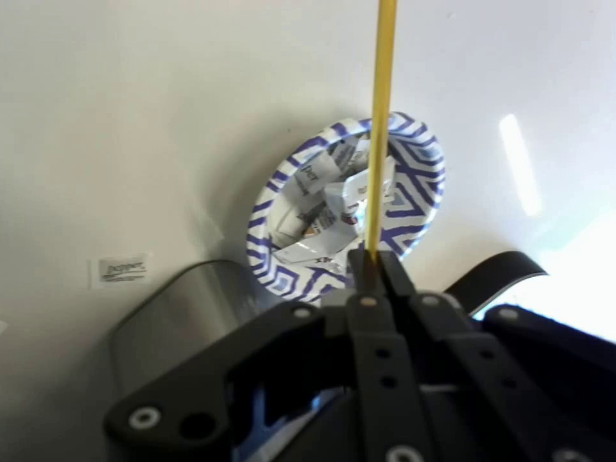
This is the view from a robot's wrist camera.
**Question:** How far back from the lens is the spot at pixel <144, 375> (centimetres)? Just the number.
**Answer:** 30

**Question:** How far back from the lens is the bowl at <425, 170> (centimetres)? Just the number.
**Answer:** 33

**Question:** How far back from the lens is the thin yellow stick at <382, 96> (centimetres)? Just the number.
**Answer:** 16

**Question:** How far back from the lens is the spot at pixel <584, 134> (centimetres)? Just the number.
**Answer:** 44

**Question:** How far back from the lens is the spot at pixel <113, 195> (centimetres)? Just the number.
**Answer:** 27

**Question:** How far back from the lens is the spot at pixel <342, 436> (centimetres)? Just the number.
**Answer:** 8

